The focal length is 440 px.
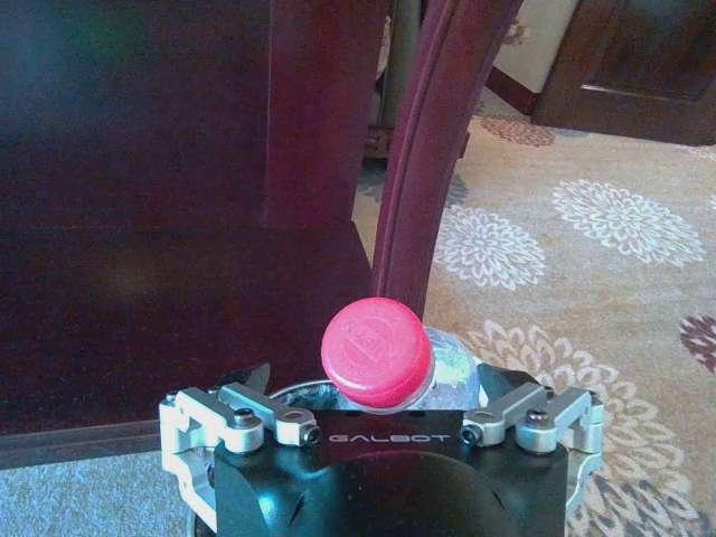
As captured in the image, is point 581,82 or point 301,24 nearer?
point 301,24

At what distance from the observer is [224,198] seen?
0.83 metres

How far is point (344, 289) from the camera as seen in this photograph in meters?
0.79

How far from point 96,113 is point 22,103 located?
0.10m

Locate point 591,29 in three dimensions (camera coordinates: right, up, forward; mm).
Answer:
(889, 900, 1624)

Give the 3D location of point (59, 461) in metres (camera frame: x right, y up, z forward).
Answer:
(-0.381, -0.249, 0.563)

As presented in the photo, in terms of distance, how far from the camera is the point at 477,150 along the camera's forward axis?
1523mm

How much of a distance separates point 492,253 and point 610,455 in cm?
51.0

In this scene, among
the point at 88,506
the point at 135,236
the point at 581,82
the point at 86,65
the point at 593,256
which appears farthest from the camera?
the point at 581,82

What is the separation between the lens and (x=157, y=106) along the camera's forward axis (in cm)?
70.2

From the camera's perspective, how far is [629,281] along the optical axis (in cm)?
105.9

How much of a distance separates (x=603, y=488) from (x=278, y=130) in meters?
0.77

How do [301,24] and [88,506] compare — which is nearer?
[88,506]

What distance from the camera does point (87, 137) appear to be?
0.70 m

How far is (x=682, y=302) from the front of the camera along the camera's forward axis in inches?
40.28

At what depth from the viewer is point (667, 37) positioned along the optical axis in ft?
5.39

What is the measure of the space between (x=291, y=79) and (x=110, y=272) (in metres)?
0.44
